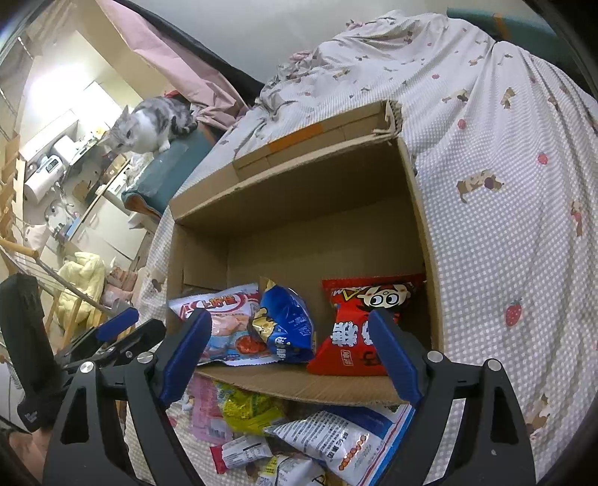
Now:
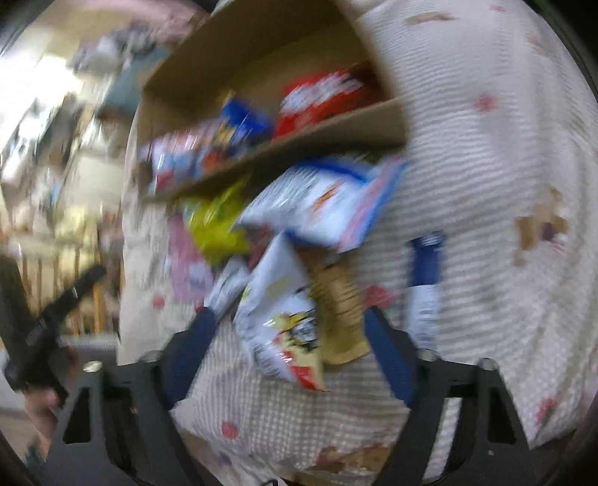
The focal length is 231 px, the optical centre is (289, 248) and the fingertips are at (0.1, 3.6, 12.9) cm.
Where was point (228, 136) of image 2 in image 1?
[268, 329]
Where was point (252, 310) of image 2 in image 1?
out of view
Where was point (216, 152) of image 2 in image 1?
[251, 338]
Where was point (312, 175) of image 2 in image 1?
[342, 428]
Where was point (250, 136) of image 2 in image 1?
[290, 341]
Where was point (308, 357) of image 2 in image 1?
out of view
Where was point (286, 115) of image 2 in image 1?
[327, 343]
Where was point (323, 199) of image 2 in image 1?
[349, 456]
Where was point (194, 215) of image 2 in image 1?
[228, 402]
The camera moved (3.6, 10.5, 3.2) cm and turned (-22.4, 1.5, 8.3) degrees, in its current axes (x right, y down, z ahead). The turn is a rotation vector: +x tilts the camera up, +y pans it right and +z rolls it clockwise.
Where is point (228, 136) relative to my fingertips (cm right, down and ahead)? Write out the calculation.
Match in image 1: (268, 329)
Lens distortion: too large to triangulate
Depth ≈ 20.1 cm
Right of the camera ≈ -5.9 cm
Down from the camera ≈ -10.9 cm
Offset = (right, down, depth) - fingertips = (-5.9, -10.9, 20.1) - (0.1, 3.6, 12.9) = (-6.0, -14.5, 7.2) cm
Is that point where the fingertips would close? no
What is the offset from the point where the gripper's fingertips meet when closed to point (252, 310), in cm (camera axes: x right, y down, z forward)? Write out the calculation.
Match in image 1: out of view, so can't triangulate
Depth ≈ 13.2 cm
Right of the camera ≈ -2.2 cm
Down from the camera ≈ 3.7 cm
Offset = (right, down, depth) - fingertips = (-2.2, 3.7, 13.2) - (0.1, 3.6, 12.9) = (-2.3, 0.1, 0.3) cm
Is that point where the fingertips would close? maybe
